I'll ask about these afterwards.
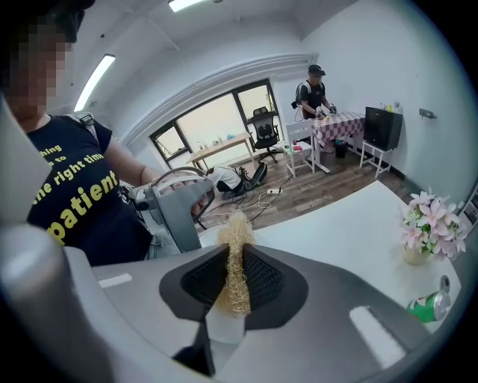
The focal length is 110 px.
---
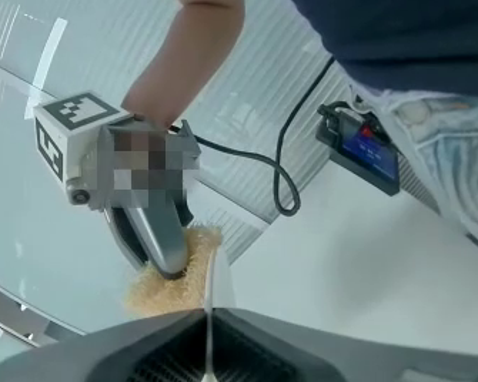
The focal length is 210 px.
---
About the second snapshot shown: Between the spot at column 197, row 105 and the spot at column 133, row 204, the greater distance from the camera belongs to the spot at column 197, row 105.
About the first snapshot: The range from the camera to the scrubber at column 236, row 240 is ten centimetres.
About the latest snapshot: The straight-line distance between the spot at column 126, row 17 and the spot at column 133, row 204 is forty-nine centimetres.
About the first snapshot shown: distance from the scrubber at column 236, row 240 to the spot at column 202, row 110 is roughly three hundred twenty-seven centimetres
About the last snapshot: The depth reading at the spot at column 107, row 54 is forty centimetres.
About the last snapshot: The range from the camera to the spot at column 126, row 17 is thirty-seven centimetres.
